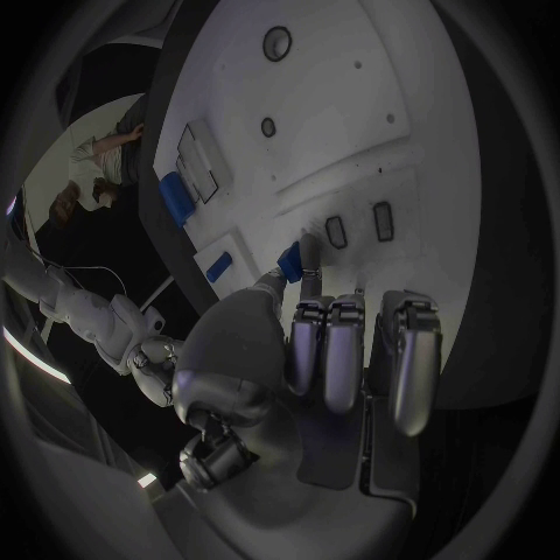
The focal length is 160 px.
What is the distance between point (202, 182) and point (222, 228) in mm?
63

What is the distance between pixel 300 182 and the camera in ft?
0.394

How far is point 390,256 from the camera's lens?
105 millimetres

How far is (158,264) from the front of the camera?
1151mm

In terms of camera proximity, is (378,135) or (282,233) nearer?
(378,135)

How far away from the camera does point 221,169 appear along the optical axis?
5.54 inches

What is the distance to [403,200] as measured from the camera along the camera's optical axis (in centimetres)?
7.9

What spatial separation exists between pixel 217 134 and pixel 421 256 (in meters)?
0.206

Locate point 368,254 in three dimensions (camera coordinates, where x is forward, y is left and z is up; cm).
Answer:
(11.5, -6.8, 1.7)

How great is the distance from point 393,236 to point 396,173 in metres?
0.036

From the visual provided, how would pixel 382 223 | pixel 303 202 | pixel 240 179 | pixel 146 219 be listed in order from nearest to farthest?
pixel 382 223 → pixel 303 202 → pixel 240 179 → pixel 146 219

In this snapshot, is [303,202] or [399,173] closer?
[399,173]

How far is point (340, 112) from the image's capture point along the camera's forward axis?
0.071 m

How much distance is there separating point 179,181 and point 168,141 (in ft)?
0.184

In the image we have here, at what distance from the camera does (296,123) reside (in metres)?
0.087

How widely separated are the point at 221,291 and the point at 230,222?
0.450 ft

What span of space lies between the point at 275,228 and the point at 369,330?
14.2 cm

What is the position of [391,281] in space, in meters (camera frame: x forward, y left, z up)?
(0.123, -0.098, 0.000)

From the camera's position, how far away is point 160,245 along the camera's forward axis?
45.5 centimetres

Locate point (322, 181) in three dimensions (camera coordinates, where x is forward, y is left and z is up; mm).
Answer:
(110, -30, 61)

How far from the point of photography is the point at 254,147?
11.3 cm

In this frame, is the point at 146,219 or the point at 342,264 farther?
the point at 146,219

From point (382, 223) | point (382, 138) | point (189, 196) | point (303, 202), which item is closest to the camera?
point (382, 138)
